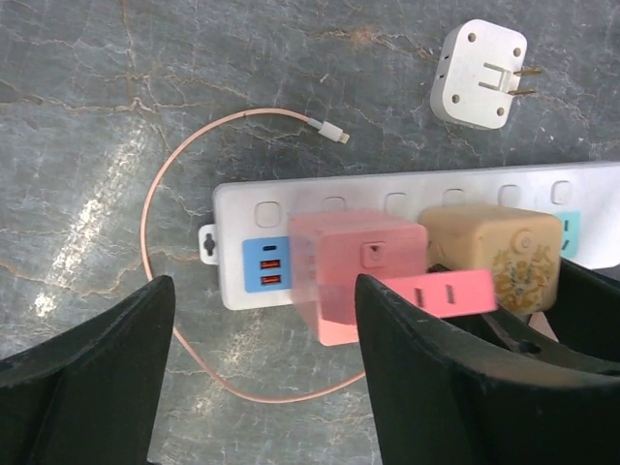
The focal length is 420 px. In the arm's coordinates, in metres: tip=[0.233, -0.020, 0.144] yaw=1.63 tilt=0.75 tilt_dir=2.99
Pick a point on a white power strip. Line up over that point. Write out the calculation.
White power strip: at (579, 191)
Going straight down, the gripper lands at: (230, 237)
Gap right in the picture ~ 0.246 m
Gap up in the picture ~ 0.025 m
Picture right, in the arm's axes = (cos(yaw), sin(yaw)) = (cos(1.63), sin(1.63)) = (-0.059, 0.998)
Picture up, in the arm's axes = (-sin(yaw), cos(yaw)) = (-0.998, -0.059)
Move = gap right * picture right + gap up * picture up = 0.246 * (-0.059, 0.998) + 0.025 * (-0.998, -0.059) = (-0.039, 0.244) m
New position = tip + move = (0.233, -0.020) + (-0.039, 0.244) = (0.194, 0.224) m
Length of the move = sqrt((-0.039)**2 + 0.244**2) = 0.247 m
Lined up before moving (within 0.02 m)? 0.247 >= 0.02, so no
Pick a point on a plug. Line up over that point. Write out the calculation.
Plug: at (480, 72)
Going straight down, the gripper lands at: (230, 237)
Gap right in the picture ~ 0.170 m
Gap up in the picture ~ 0.105 m
Picture right, in the arm's axes = (cos(yaw), sin(yaw)) = (cos(1.63), sin(1.63)) = (-0.059, 0.998)
Picture up, in the arm's axes = (-sin(yaw), cos(yaw)) = (-0.998, -0.059)
Move = gap right * picture right + gap up * picture up = 0.170 * (-0.059, 0.998) + 0.105 * (-0.998, -0.059) = (-0.115, 0.163) m
New position = tip + move = (0.233, -0.020) + (-0.115, 0.163) = (0.118, 0.143) m
Length of the move = sqrt((-0.115)**2 + 0.163**2) = 0.199 m
Lined up before moving (within 0.02 m)? 0.199 >= 0.02, so no
